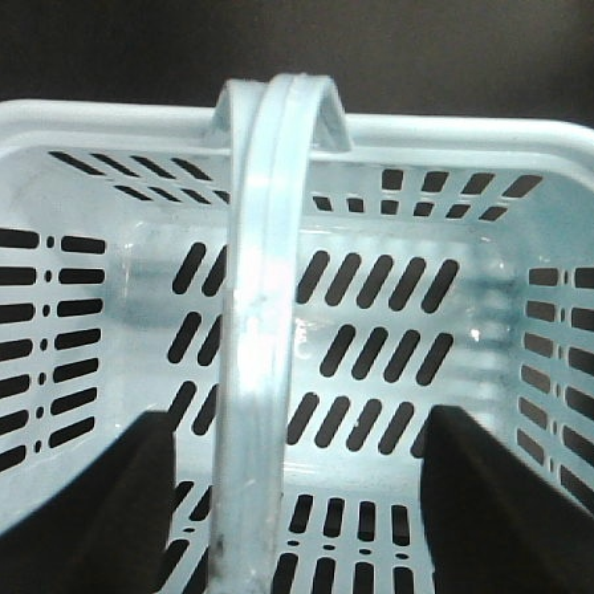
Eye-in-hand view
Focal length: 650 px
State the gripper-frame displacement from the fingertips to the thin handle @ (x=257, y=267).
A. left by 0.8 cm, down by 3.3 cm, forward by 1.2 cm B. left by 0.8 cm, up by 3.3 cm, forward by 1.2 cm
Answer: B
